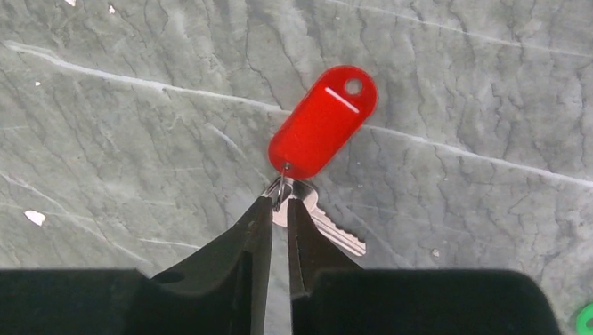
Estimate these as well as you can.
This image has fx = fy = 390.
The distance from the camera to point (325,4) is 4.7 inches.
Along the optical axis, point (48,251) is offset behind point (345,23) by 2.6 inches.
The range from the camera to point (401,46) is 4.9 inches.
